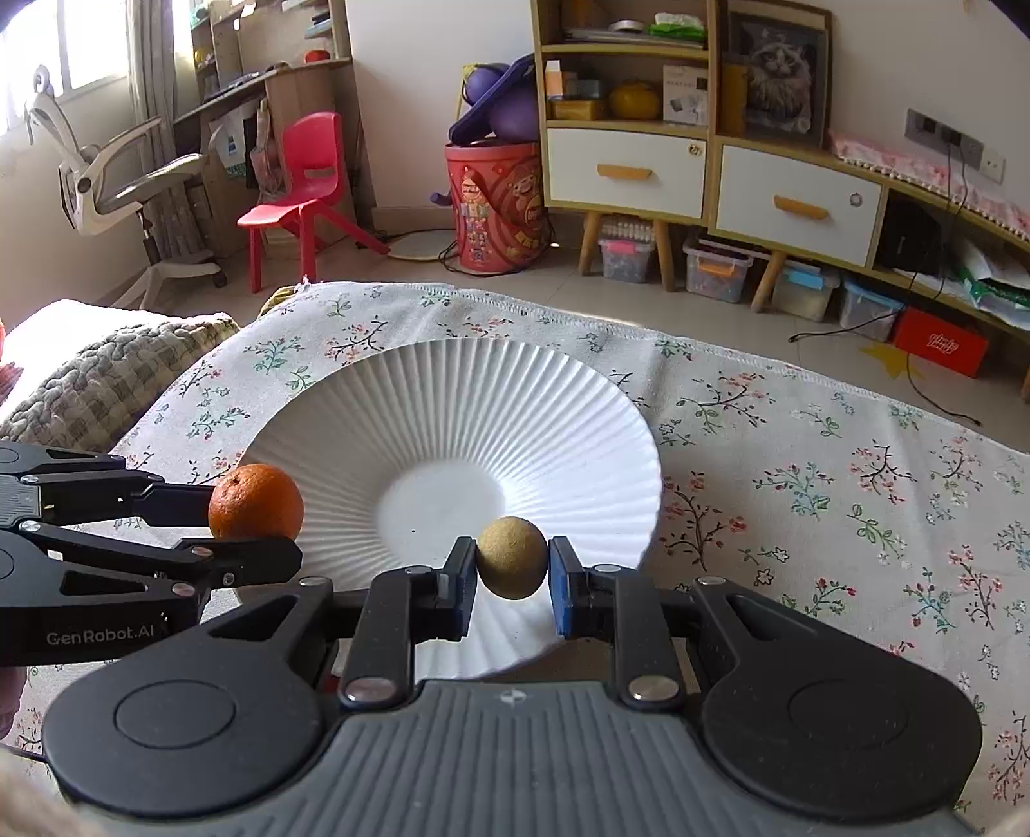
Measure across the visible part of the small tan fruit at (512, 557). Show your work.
Actual span ≈ 2.4 cm
Edge pixels: (512, 516), (512, 599)
Span in the image = 599 - 516 = 83 px
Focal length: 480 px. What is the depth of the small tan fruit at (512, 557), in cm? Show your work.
Distance from the camera = focal length · actual span / span in the image = 480 · 2.4 / 83 = 13.9 cm
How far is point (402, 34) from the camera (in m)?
1.07
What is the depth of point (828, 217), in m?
0.76
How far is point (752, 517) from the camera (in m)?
0.23
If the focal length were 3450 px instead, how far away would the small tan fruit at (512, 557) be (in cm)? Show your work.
Distance from the camera = focal length · actual span / span in the image = 3450 · 2.4 / 83 = 99.8 cm
